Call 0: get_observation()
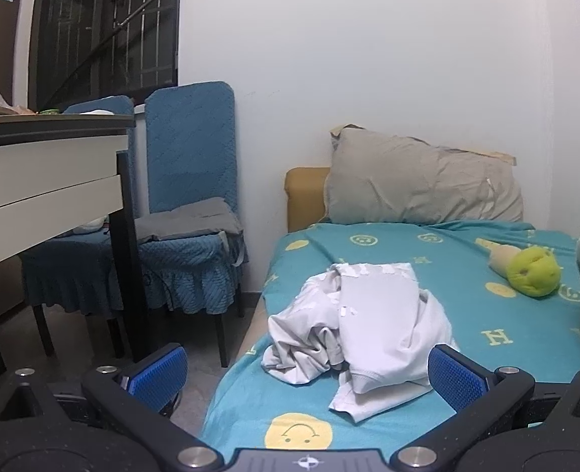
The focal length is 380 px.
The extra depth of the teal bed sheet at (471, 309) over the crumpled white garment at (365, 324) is 18.2 cm.
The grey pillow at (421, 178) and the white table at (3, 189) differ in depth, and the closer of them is the white table.
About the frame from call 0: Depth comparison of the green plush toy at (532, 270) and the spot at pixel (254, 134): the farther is the spot at pixel (254, 134).
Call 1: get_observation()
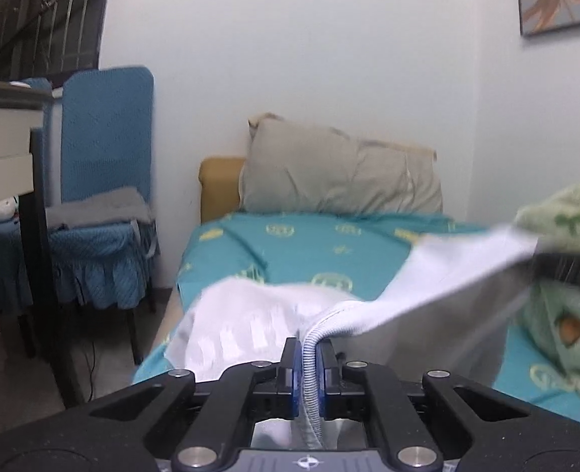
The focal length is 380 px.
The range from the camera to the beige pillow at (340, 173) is 119.1 cm.
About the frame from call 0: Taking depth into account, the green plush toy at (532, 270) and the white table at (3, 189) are 95.4 cm apart.
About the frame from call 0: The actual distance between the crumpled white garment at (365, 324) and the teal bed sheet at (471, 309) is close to 29.9 cm.
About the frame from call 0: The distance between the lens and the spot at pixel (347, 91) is 132.2 cm.
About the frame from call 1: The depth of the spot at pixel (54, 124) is 119.4 cm.
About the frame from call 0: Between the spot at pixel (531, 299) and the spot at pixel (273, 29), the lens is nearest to the spot at pixel (531, 299).
